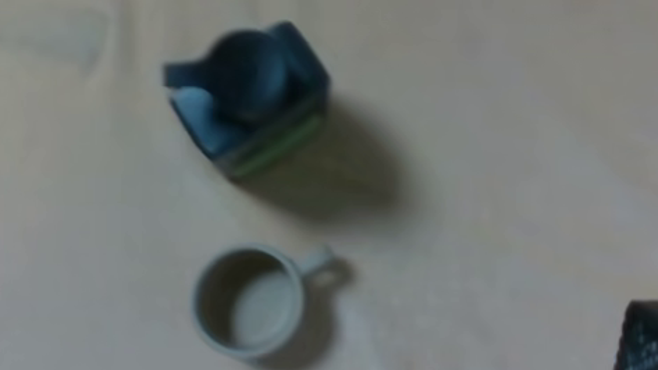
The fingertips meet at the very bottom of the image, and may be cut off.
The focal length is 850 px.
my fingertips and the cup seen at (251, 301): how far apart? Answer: Roughly 316 millimetres.
